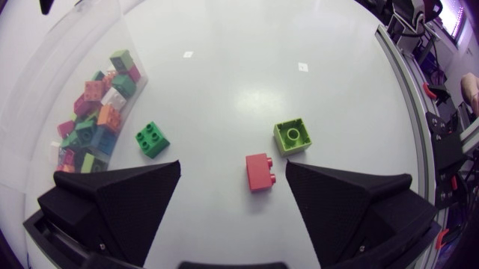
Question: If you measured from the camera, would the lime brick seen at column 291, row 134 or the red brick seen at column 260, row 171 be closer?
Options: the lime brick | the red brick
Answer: the red brick

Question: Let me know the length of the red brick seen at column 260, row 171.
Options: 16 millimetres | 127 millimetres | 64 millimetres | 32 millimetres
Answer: 32 millimetres

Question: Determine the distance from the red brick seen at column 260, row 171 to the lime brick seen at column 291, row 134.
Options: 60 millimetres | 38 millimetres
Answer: 60 millimetres

